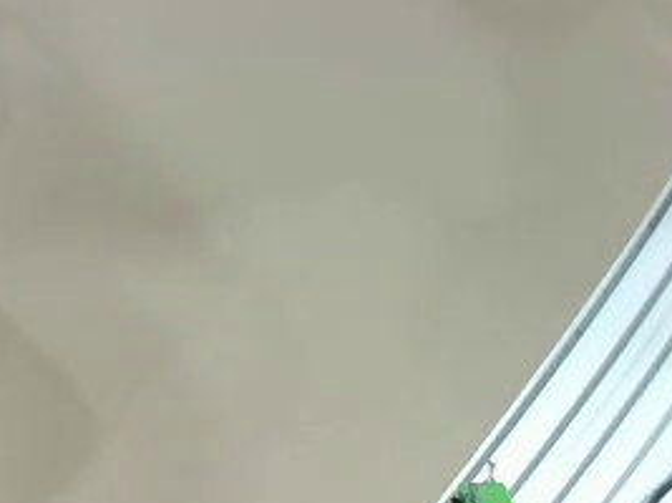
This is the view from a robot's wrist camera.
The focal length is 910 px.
Point (x=159, y=295) lies at roughly 17.3 in from the camera.
The vector from point (x=159, y=295) to point (x=318, y=132) has a length of 4.4 in.
Measured from the camera, point (x=235, y=345) is 17.3 in away.
Looking through the camera, point (x=318, y=132) is about 17.6 in away.
The camera is separated from point (x=74, y=101) by 17.4 in.
The camera is separated from point (x=504, y=469) by 23.5 in.
The estimated depth of point (x=179, y=127) from the camera is 17.5 in.
